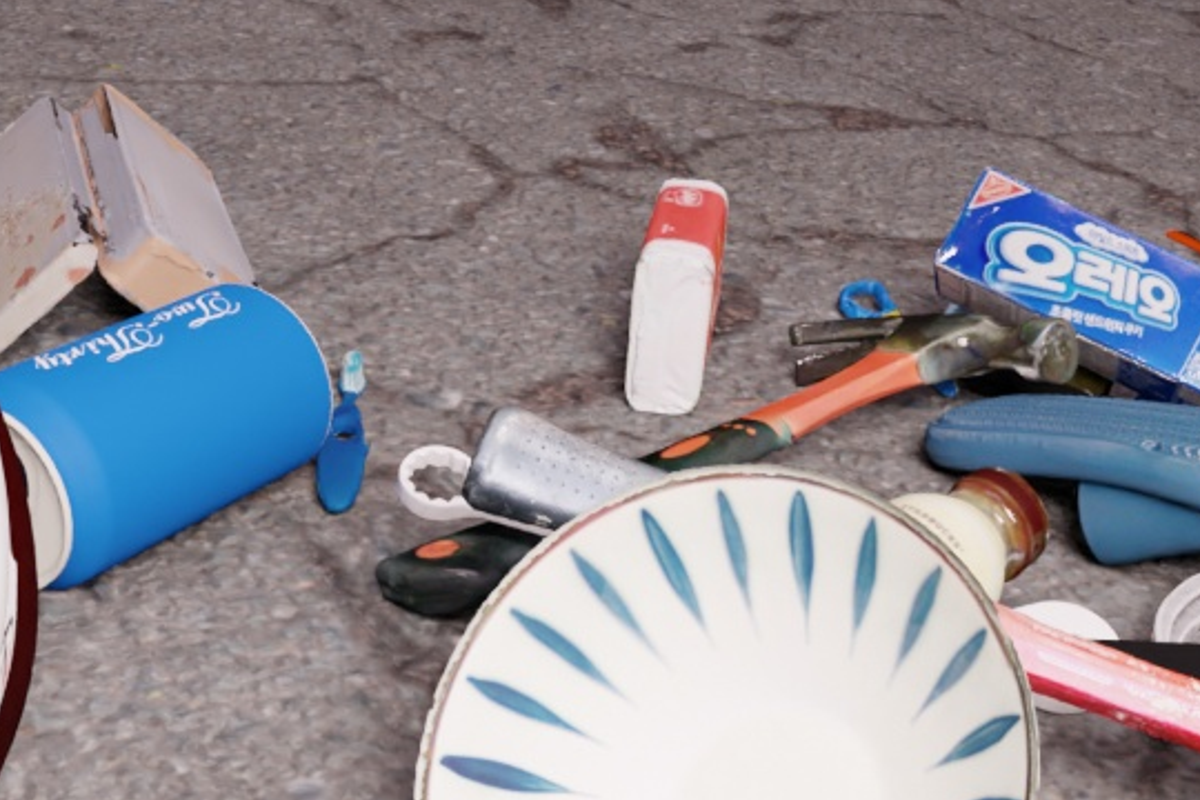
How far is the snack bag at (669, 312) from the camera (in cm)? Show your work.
Edge pixels: (692, 178), (657, 414)
Physical size ≈ 11.1 cm
Size in pixels = √((692 − 657)² + (414 − 178)²) = 239 px
Focal length ≈ 2040 px
Distance from the camera = focal length × physical size / size in pixels = 2040 × 11.1 / 239 = 94.7 cm
